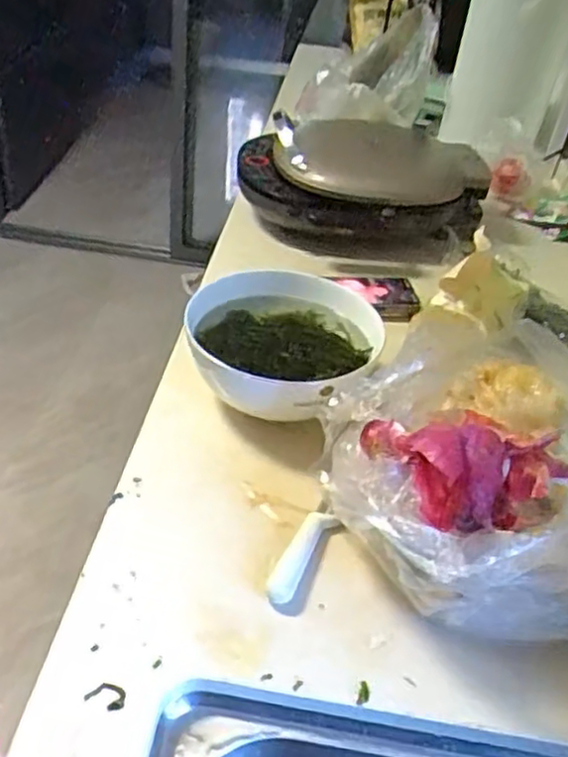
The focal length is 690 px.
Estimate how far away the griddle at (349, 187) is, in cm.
112.4
